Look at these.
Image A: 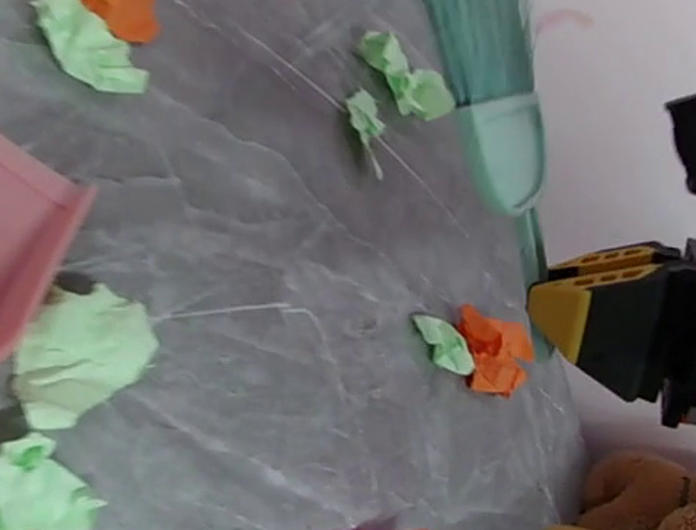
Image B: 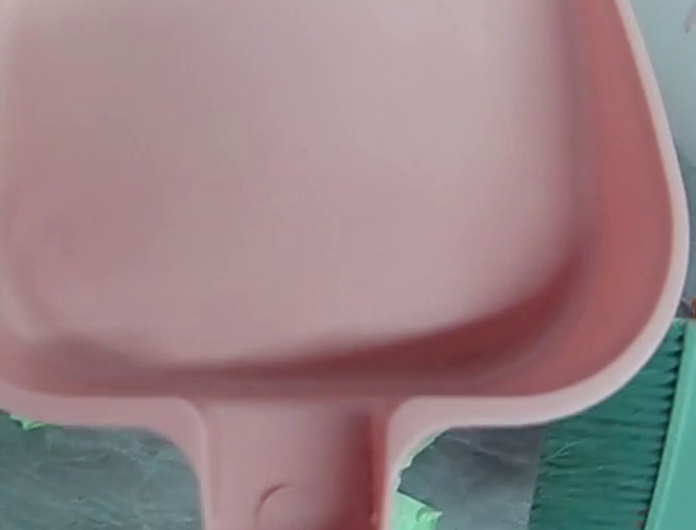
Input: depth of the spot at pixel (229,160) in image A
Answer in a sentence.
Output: The range from the camera to the spot at pixel (229,160) in image A is 0.361 m.
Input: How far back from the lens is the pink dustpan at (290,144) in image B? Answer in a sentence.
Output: From where the picture was taken, the pink dustpan at (290,144) in image B is about 0.120 m away.
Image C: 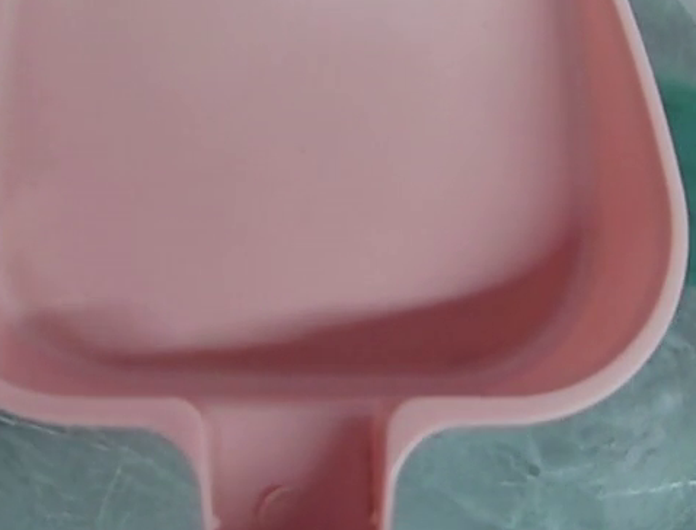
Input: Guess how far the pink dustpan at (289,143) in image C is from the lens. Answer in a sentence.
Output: The camera sees the pink dustpan at (289,143) in image C at a depth of 0.119 m.
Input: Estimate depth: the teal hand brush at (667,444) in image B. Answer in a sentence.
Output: Seen from the camera, the teal hand brush at (667,444) in image B lies at a depth of 0.242 m.
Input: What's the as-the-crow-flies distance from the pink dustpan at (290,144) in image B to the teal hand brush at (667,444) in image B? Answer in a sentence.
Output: The distance from the pink dustpan at (290,144) in image B to the teal hand brush at (667,444) in image B is 0.226 m.
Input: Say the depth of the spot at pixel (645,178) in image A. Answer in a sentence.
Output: The camera sees the spot at pixel (645,178) in image A at a depth of 0.636 m.
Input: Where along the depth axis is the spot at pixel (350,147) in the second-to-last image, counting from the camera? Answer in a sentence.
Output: The distance from the camera to the spot at pixel (350,147) in the second-to-last image comes out to 0.121 m.
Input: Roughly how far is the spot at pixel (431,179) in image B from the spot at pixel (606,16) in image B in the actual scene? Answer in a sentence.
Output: The spot at pixel (431,179) in image B and the spot at pixel (606,16) in image B sit about 0.055 m from each other.
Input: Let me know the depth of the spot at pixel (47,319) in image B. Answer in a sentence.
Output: The spot at pixel (47,319) in image B has a depth from the camera of 0.103 m.
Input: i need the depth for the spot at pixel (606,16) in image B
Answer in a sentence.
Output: The camera is separated from the spot at pixel (606,16) in image B by 0.117 m.
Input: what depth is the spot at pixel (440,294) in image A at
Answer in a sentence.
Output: The camera sees the spot at pixel (440,294) in image A at a depth of 0.491 m.
